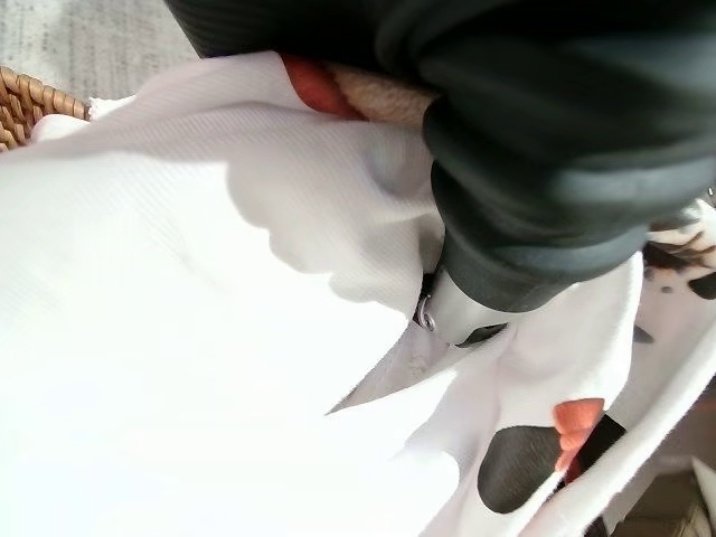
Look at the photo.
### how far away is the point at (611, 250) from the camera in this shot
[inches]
Approx. 2.9 in

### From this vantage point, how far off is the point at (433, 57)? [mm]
Approx. 63 mm

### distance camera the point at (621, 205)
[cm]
Approx. 6.3 cm

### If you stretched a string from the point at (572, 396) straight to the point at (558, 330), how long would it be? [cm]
Approx. 1.4 cm

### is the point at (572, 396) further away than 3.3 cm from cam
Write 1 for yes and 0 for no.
1

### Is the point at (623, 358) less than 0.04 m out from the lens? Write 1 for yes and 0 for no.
0

